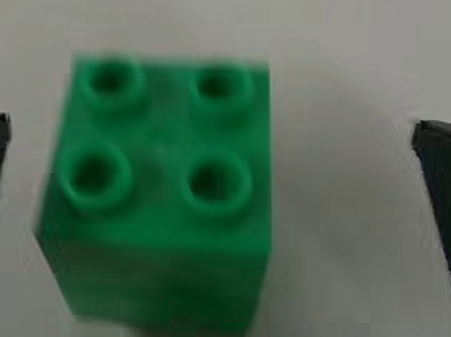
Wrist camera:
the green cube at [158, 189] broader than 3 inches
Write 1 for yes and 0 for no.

0

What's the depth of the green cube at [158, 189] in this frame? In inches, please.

3.6

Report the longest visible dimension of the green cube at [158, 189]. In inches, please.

1.9

